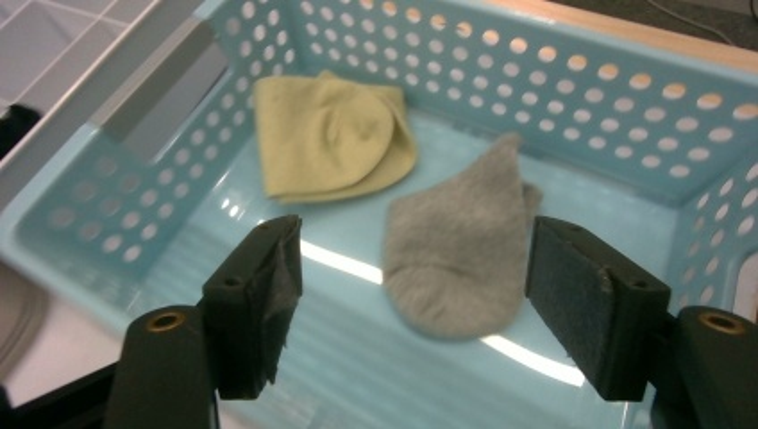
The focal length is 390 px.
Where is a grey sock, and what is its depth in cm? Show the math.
Location: (456, 227)
Endpoints: (441, 337), (472, 163)
Size in pixels = √((472 - 441)² + (337 - 163)²) = 177 px
Real size ≈ 10.2 cm
Depth = focal length × real size / size in pixels = 390 × 10.2 / 177 = 22.5 cm
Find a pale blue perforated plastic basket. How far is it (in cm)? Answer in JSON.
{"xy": [133, 211], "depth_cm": 20.6}
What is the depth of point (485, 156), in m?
0.230
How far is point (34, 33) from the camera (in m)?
0.276
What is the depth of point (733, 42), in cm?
112.9
